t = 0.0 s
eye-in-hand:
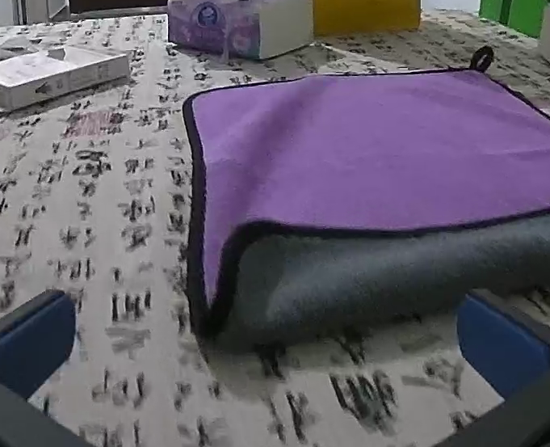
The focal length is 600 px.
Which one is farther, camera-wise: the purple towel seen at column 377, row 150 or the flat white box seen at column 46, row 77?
the flat white box
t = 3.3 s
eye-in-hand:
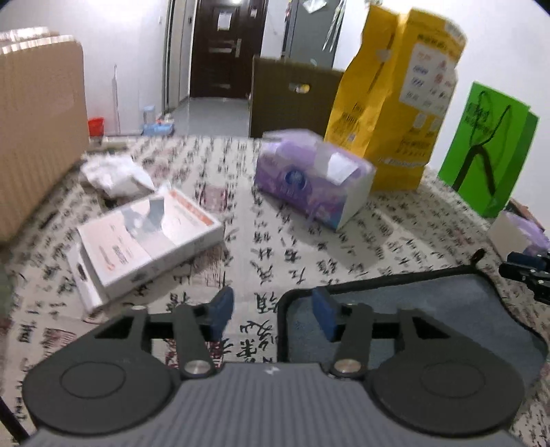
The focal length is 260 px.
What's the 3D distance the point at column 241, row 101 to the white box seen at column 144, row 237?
428.5 centimetres
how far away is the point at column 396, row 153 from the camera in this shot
34.0 centimetres
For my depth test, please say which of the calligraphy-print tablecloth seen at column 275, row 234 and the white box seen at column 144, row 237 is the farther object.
the calligraphy-print tablecloth
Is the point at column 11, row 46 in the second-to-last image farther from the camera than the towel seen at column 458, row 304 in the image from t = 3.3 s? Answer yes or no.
yes
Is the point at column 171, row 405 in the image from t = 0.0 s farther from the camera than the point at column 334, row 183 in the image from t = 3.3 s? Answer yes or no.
no
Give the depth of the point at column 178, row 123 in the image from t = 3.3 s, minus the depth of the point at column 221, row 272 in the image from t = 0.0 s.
255.9 centimetres
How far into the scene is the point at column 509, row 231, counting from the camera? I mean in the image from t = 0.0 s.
27.4 centimetres
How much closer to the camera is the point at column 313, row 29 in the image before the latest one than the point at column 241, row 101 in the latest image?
326.0 centimetres
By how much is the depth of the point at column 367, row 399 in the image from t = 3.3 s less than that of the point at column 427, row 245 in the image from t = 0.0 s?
21.9 centimetres
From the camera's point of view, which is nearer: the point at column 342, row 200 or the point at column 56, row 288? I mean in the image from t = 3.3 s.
the point at column 56, row 288
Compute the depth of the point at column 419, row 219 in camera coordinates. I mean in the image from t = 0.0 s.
31.2 centimetres
